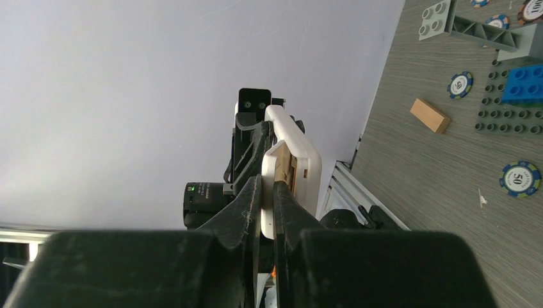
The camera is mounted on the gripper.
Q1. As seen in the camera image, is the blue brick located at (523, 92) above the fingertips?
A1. Yes.

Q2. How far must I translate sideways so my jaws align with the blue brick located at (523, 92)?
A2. 24.7 centimetres right to line up with the blue brick located at (523, 92).

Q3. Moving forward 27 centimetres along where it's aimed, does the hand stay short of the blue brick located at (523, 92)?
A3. no

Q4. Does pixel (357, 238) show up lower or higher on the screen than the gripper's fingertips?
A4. Pixel (357, 238) is lower in the 2D image.

